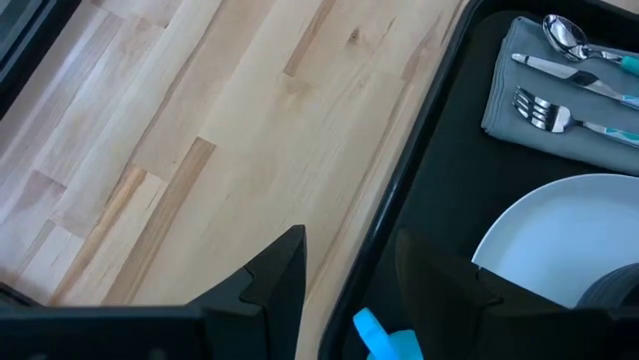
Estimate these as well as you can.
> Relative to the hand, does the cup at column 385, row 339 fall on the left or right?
right
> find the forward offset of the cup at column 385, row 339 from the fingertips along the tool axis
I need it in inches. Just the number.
2.7
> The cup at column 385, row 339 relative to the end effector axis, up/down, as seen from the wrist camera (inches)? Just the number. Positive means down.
4.5
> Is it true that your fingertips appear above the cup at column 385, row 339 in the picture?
yes
